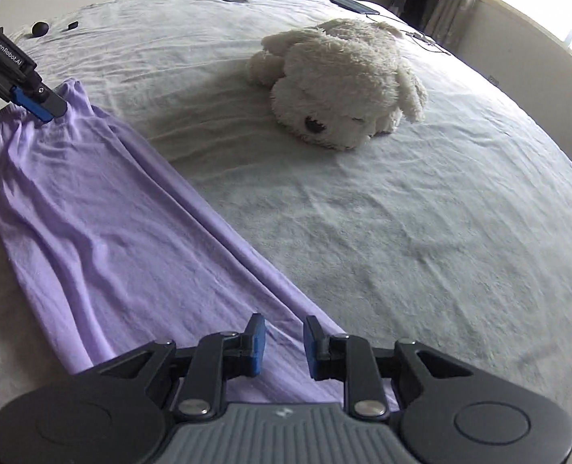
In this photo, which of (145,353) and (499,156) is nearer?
(145,353)

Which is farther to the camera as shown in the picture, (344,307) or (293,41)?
(293,41)

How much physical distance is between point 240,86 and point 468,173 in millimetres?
322

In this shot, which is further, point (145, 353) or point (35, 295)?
point (35, 295)

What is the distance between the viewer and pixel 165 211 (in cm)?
21.2

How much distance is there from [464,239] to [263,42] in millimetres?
307

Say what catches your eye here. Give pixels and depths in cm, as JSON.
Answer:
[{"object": "lilac trousers", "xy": [98, 231], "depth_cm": 18.8}]

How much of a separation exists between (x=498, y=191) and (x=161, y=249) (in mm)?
425

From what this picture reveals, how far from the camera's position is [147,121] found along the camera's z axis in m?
0.277

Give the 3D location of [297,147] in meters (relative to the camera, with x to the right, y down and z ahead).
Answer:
(0.011, -0.085, 0.292)

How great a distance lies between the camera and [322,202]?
0.254m

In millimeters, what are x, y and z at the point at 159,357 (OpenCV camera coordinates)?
(-36, 35, 75)

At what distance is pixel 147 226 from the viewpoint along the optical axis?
20.0cm

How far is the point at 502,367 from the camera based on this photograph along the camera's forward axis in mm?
189

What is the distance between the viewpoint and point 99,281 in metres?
0.168

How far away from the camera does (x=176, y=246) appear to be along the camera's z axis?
19.6 centimetres

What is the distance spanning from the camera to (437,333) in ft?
0.655

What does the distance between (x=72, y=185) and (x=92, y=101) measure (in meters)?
0.152
